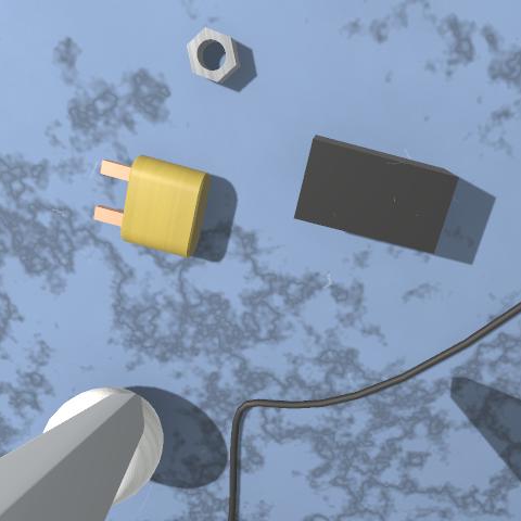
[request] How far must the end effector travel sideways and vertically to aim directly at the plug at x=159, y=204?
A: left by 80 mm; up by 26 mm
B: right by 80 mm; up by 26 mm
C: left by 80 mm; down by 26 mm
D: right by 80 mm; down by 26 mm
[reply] A
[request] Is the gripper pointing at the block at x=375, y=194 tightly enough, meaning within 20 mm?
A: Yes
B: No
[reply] B
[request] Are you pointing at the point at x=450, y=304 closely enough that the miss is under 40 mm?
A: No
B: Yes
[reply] A
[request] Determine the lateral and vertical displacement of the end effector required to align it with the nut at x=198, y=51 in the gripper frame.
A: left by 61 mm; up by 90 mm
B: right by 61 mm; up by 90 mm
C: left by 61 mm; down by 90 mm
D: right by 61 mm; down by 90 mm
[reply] A
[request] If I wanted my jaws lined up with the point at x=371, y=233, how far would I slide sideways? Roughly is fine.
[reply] right by 14 mm
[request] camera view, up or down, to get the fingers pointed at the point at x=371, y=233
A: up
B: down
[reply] A
